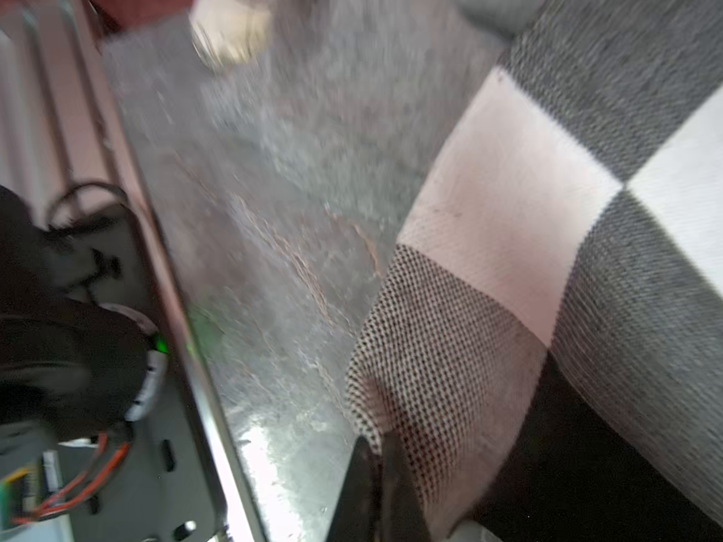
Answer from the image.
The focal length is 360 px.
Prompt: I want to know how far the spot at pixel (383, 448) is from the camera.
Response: Looks like 8.8 cm.

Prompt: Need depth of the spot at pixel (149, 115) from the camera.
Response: 26.8 cm from the camera.

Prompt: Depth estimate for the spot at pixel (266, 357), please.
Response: Roughly 21.8 cm.

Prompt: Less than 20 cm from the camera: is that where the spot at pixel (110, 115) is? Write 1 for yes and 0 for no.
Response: 0

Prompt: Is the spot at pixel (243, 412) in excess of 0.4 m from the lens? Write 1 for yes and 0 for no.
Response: 0

